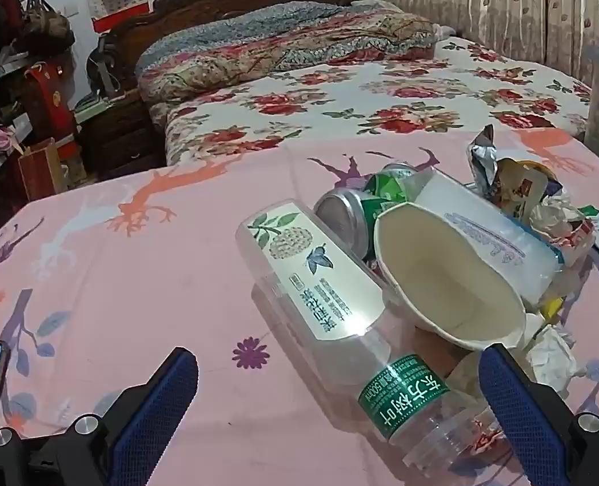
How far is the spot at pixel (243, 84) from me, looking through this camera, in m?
around 1.280 m
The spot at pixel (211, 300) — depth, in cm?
around 28.3 cm
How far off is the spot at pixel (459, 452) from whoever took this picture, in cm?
around 13.0 cm
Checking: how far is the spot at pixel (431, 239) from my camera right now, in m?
around 0.164 m
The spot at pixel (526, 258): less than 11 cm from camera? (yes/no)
no
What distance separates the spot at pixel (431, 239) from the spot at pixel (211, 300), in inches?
around 7.4 in
